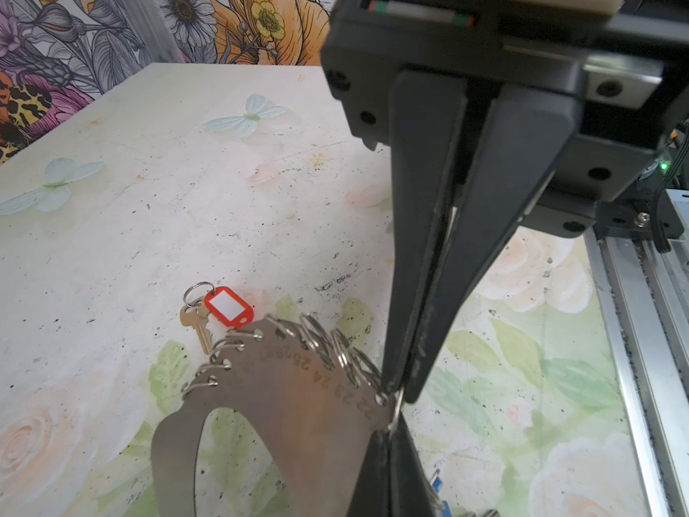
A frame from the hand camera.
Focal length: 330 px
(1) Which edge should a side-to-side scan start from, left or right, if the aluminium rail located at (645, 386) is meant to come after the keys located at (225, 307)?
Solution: left
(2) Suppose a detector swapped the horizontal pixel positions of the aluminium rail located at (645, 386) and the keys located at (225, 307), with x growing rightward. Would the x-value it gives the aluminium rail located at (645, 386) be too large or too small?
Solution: too small
